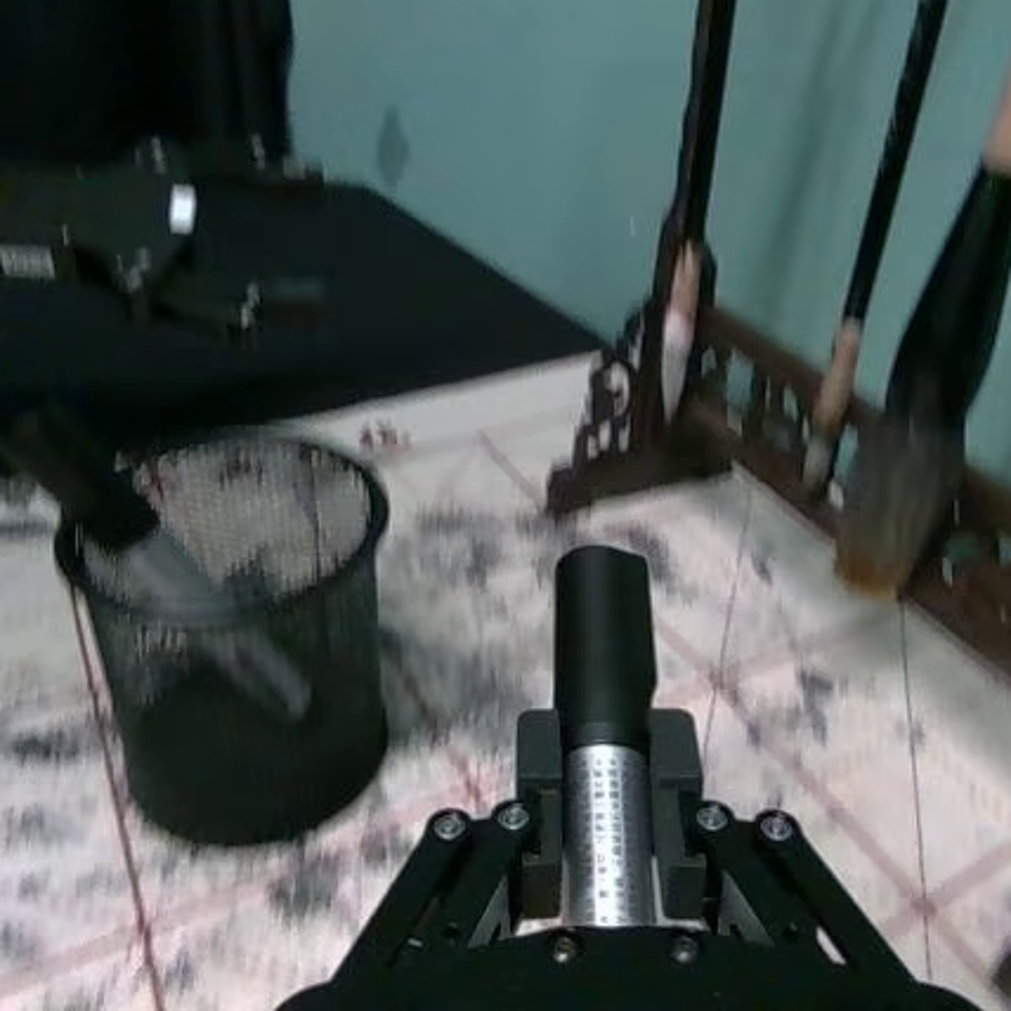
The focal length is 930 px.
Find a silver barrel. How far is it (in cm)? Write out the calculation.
Location: (605, 851)
Edge pixels: (565, 836), (650, 836)
Apparent size = 650 - 565 = 85 px
True size ≈ 1.3 cm
Distance = focal length · true size / apparent size = 930 · 1.3 / 85 = 14.2 cm
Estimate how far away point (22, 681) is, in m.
0.296
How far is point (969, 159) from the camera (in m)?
0.396
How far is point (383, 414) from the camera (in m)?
0.428
